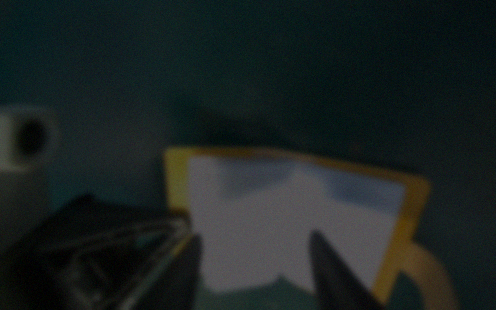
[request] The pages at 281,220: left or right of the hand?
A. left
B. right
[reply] B
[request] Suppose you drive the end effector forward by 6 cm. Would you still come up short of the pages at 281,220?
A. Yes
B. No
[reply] B
